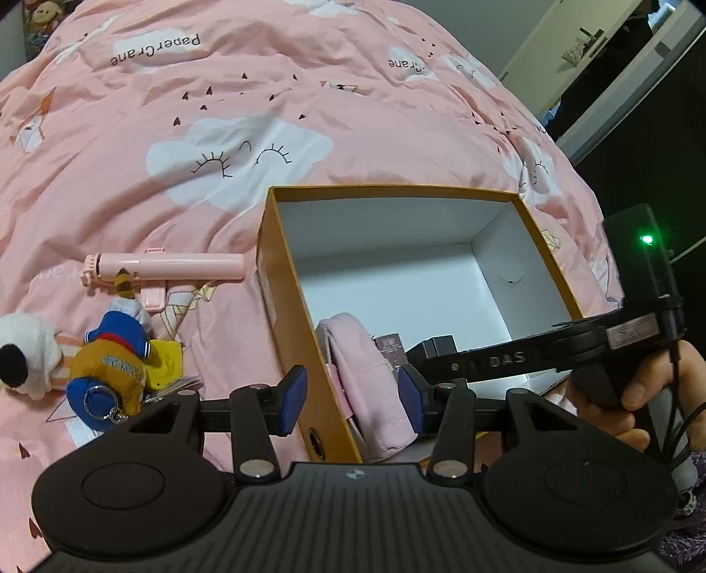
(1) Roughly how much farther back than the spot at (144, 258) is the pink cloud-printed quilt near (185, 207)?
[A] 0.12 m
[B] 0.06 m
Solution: B
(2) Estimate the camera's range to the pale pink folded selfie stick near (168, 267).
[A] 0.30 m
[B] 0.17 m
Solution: A
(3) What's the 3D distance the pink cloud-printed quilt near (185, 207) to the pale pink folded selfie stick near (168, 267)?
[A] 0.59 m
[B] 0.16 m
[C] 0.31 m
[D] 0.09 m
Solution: D
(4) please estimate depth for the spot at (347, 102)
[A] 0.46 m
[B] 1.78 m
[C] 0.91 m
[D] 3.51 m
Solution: A
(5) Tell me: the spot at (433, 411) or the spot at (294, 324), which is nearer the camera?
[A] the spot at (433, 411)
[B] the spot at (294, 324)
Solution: A
